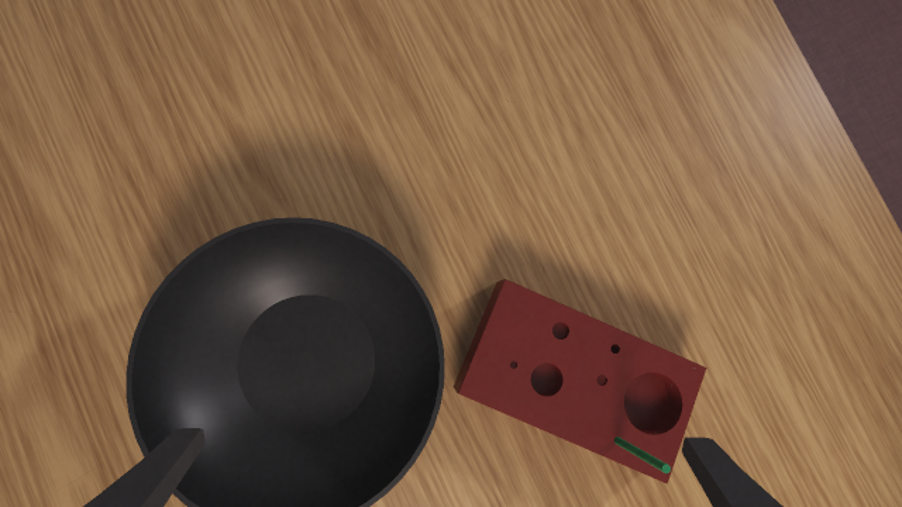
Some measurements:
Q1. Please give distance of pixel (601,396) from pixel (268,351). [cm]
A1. 22.1

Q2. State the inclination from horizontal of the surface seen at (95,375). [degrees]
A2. 0

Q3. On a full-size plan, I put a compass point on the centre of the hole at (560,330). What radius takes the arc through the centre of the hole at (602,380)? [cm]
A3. 4.1

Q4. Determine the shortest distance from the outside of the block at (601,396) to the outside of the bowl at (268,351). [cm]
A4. 1.7

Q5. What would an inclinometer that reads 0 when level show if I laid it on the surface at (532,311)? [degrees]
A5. 0

